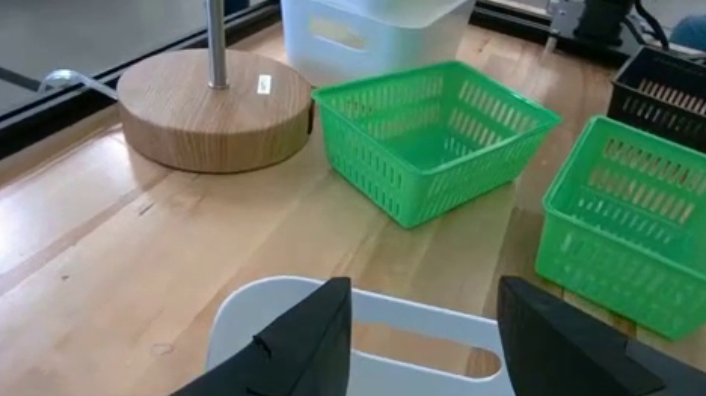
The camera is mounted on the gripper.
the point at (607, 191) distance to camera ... 37 cm
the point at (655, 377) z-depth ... 6 cm
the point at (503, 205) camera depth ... 36 cm
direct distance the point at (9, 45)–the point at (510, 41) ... 266 cm
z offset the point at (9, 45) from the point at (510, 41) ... 182 cm
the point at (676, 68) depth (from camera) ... 51 cm
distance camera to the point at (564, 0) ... 72 cm
